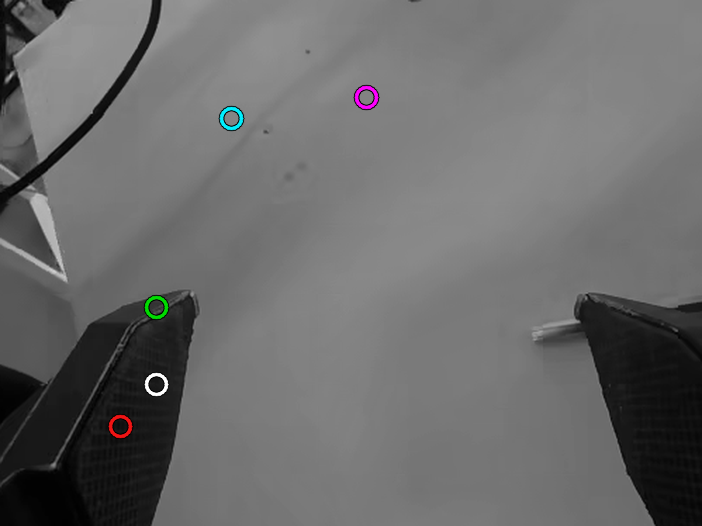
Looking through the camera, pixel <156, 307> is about 8.9 cm away.
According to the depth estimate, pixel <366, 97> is 26.9 cm from the camera.
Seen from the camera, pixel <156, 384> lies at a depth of 7.8 cm.
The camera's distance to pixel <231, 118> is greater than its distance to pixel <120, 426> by 24.3 cm.
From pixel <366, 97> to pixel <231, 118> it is 8.3 cm.
